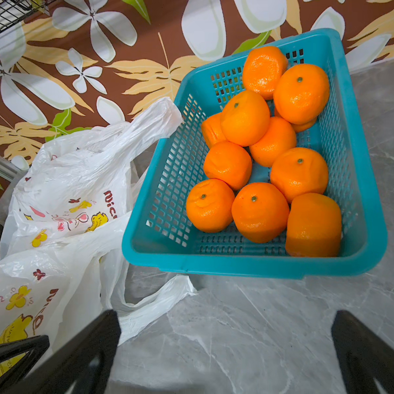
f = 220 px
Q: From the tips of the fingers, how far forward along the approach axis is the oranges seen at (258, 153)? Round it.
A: ~0.27 metres.
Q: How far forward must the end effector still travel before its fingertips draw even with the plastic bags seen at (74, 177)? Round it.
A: ~0.28 metres.
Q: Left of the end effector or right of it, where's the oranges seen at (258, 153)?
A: Right.
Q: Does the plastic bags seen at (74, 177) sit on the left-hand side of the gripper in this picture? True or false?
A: True.
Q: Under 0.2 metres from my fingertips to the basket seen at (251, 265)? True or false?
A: True.
